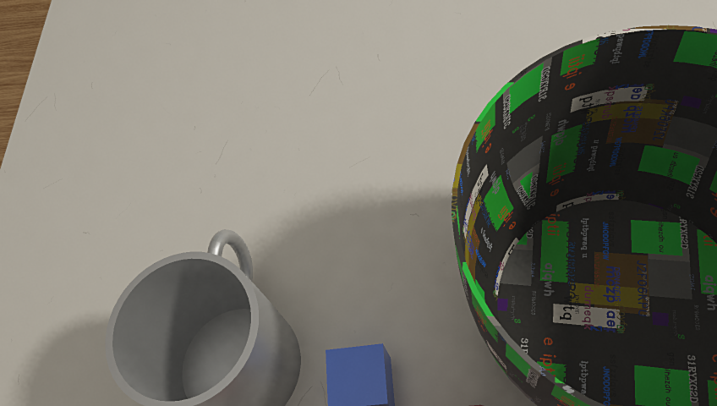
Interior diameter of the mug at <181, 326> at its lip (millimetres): 89 millimeters
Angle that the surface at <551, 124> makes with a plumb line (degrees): 4°
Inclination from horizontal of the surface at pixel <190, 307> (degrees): 89°
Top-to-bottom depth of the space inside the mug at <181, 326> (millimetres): 102 millimeters
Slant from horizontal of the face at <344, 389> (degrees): 0°
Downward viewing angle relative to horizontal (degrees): 61°
